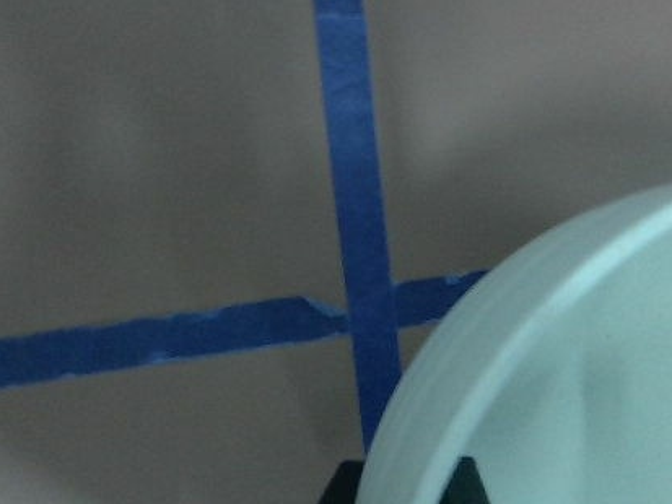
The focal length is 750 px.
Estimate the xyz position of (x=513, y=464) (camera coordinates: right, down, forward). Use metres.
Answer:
(0.036, 0.043, 0.154)

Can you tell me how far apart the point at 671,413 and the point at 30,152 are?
0.14 metres

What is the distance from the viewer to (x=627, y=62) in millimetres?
163

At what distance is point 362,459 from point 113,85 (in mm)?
93

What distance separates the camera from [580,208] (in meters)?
0.17

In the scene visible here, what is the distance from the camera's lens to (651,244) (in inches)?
5.68

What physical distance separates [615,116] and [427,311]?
0.06 metres

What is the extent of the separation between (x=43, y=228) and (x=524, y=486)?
0.358ft

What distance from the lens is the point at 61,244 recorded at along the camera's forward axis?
14.6cm

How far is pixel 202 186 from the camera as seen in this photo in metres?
0.15

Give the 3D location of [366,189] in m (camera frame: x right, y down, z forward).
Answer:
(0.006, -0.013, 0.156)

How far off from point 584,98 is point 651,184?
2.5 centimetres

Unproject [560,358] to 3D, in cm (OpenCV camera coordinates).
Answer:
(4.5, 2.1, 15.1)

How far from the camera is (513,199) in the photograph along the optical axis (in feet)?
0.53

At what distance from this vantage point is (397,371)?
0.536ft

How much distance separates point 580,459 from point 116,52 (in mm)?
124

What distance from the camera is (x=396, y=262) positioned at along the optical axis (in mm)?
160

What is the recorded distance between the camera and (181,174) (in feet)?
0.49
